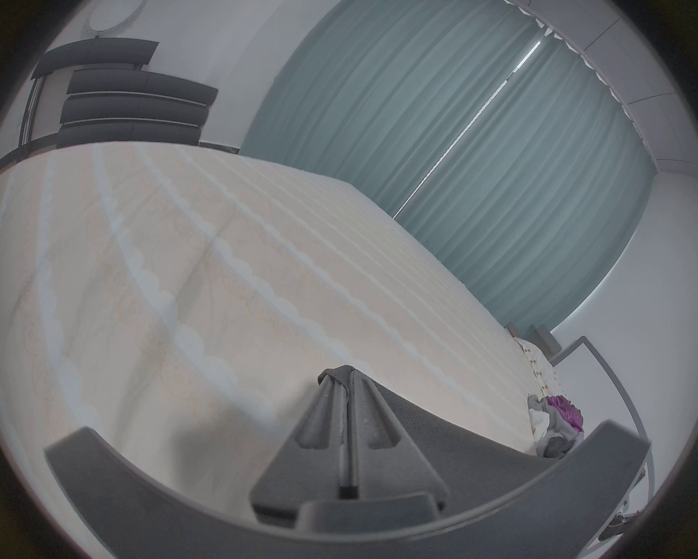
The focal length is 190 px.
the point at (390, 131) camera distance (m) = 1.16
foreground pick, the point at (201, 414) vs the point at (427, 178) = point at (201, 414)
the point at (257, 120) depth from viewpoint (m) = 1.50
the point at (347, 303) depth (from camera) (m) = 0.22
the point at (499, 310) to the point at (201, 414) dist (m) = 1.83
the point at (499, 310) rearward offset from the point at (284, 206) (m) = 0.99
